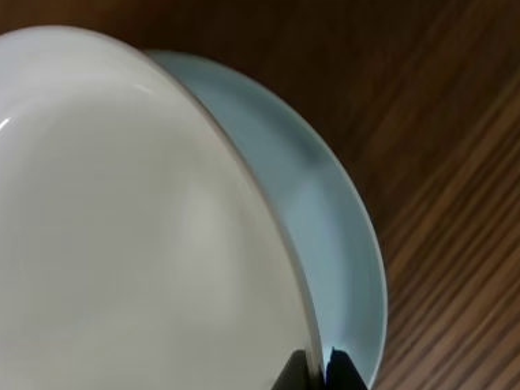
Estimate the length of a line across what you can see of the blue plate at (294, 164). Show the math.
Actual size ≈ 12.7 cm
Edges: (219, 64), (383, 349)
Size in the image = √((383 − 219)² + (349 − 64)²) = 329 px
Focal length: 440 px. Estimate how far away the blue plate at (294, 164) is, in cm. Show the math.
Distance from the camera = focal length × actual size / size in the image = 440 × 12.7 / 329 = 17.0 cm
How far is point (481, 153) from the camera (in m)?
0.16
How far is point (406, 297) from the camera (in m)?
0.17
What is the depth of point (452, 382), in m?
0.17
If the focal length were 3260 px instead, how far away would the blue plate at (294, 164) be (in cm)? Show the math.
Distance from the camera = focal length × actual size / size in the image = 3260 × 12.7 / 329 = 125.8 cm
